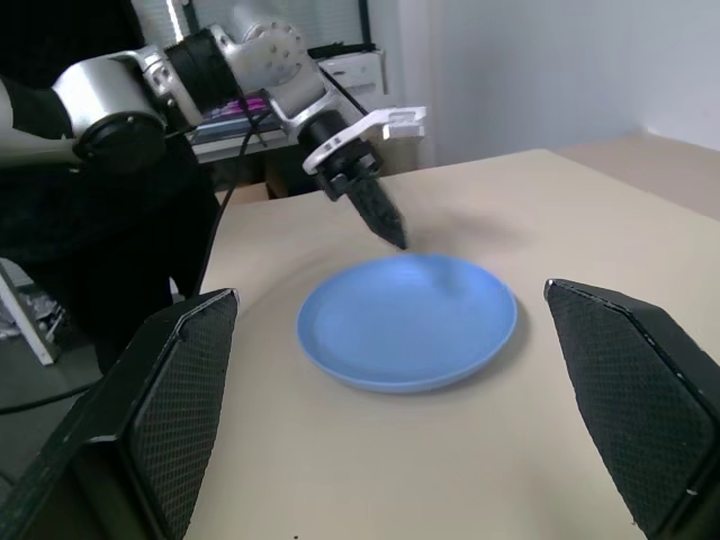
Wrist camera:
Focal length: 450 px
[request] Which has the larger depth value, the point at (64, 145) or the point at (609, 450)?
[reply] The point at (64, 145), I'd say.
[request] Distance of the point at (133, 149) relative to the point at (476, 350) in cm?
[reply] About 31.8 cm.
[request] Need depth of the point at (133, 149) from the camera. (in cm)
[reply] About 35.8 cm.
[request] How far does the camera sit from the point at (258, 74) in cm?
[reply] I'd say 38.8 cm.
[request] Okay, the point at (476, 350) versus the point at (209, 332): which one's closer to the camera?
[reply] That's the point at (209, 332).
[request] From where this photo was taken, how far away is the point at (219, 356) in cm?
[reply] About 8.7 cm from the camera.
